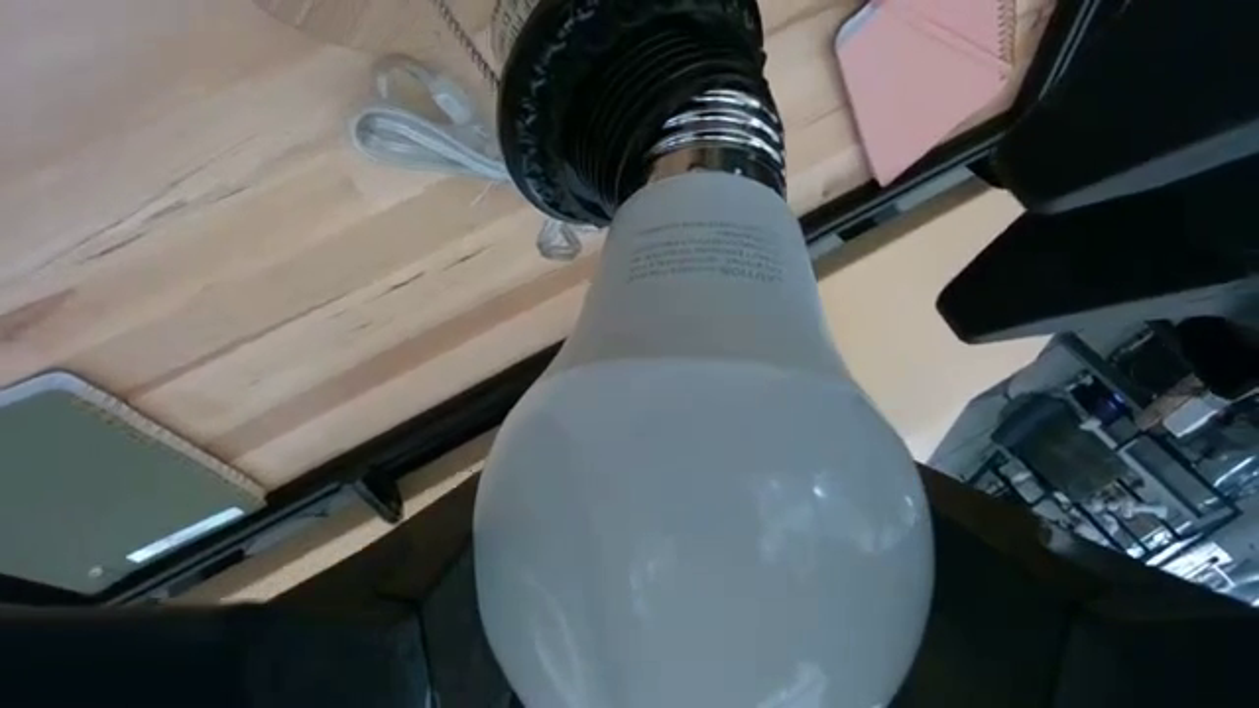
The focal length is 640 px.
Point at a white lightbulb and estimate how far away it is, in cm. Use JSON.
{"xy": [705, 524], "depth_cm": 5.9}
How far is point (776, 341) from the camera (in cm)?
6.9
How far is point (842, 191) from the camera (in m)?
0.539
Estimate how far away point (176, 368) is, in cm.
34.9
